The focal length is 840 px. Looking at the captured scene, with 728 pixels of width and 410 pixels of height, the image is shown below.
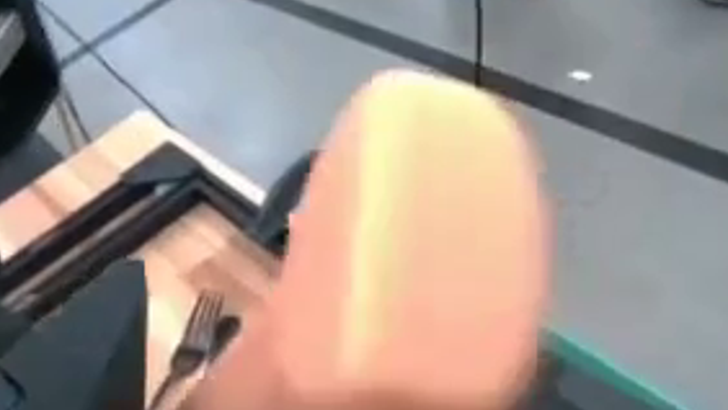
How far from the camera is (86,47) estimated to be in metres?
2.798

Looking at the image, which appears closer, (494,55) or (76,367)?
(76,367)

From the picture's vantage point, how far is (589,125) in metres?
1.971

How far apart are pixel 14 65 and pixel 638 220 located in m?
1.672

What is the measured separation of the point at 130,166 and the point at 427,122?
2.529 ft

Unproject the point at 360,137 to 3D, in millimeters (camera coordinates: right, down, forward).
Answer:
(-1, -5, 61)

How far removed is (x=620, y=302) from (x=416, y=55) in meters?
0.951

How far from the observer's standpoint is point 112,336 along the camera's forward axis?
7.9cm

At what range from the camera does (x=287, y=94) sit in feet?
7.634

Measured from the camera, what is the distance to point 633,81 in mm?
2045

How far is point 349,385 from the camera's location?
0.056m

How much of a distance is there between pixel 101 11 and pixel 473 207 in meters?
3.151

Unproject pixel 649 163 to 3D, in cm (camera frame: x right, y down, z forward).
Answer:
(56.0, -8.8, 185.4)

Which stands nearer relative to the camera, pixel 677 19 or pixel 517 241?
pixel 517 241

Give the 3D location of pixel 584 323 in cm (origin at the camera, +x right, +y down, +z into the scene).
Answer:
(37.4, 20.6, 160.9)

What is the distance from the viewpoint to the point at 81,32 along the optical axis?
2.883 metres

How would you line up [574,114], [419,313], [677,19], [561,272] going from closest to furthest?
[419,313]
[561,272]
[574,114]
[677,19]

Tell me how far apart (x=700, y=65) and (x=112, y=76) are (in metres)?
1.663

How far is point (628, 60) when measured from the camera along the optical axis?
82.75 inches

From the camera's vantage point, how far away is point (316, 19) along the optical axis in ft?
8.451

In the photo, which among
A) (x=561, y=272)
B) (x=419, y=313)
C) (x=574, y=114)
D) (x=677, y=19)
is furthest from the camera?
(x=677, y=19)

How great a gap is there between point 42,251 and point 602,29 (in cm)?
178.4
